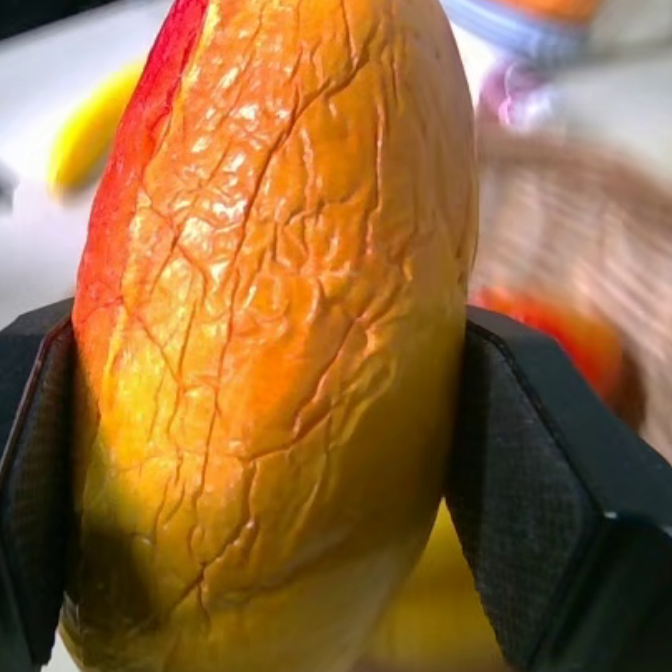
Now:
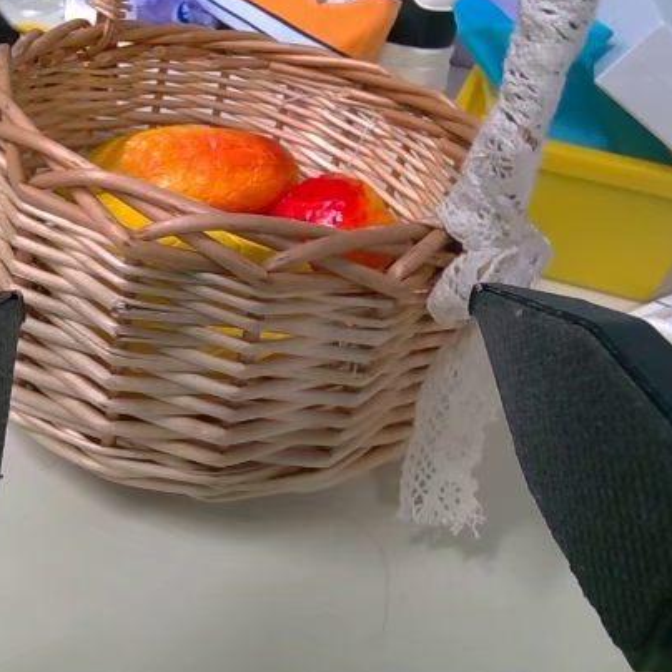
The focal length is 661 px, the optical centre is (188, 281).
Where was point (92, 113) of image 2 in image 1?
hidden
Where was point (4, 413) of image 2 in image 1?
on the gripper
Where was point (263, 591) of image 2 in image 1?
out of view
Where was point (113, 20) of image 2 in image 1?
hidden
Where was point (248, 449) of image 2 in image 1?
out of view
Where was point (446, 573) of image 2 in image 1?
out of view
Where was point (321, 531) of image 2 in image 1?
out of view
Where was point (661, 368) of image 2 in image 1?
on the gripper
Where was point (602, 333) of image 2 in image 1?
on the gripper
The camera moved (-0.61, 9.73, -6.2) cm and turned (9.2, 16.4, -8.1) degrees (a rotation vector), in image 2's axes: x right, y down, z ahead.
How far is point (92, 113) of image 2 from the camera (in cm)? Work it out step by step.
Match in image 1: hidden, so can't triangulate
Depth by eye ≈ 30.6 cm
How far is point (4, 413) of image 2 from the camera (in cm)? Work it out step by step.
Match in image 1: it moves with the camera, so can't triangulate
Depth by eye ≈ 9.3 cm
